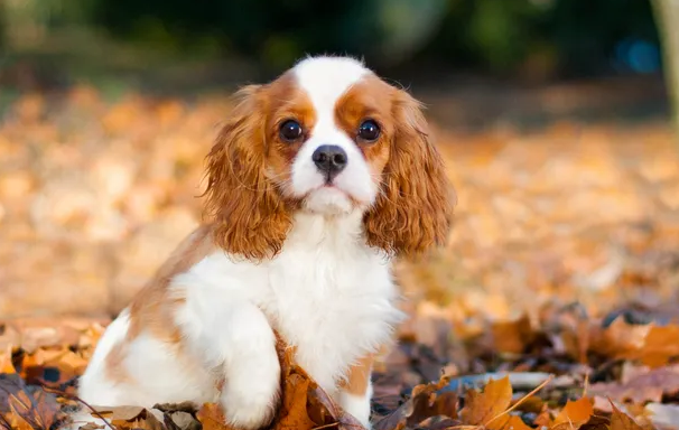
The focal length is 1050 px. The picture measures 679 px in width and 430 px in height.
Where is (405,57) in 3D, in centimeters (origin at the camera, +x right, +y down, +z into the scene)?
(119, -287, 1927)

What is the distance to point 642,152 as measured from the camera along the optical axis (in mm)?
10627

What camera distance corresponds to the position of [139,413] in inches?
109

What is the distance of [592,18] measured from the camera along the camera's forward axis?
19.9m

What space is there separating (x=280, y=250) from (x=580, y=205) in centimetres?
485

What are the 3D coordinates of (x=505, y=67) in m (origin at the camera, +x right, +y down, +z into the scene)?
(3.27, -2.89, 20.82)

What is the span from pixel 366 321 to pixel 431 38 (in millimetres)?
16594

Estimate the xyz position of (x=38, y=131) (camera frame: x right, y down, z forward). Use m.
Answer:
(-2.16, -0.60, 7.49)

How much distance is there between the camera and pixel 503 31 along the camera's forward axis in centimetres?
1848

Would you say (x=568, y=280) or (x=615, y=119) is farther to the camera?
(x=615, y=119)

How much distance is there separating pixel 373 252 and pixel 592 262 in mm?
2869

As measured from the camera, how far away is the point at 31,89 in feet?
32.0

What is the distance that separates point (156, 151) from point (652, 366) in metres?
4.51

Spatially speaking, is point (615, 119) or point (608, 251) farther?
point (615, 119)

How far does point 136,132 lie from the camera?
816cm

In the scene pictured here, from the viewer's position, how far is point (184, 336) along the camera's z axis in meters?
2.89

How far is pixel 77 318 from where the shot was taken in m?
3.95

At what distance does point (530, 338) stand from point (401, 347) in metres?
0.50

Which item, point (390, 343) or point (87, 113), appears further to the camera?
point (87, 113)

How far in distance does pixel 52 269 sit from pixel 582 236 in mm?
3206

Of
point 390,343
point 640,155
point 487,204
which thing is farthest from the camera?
point 640,155

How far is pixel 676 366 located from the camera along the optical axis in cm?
353

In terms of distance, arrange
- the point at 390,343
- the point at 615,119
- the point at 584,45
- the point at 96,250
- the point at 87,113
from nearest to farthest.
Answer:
the point at 390,343
the point at 96,250
the point at 87,113
the point at 615,119
the point at 584,45
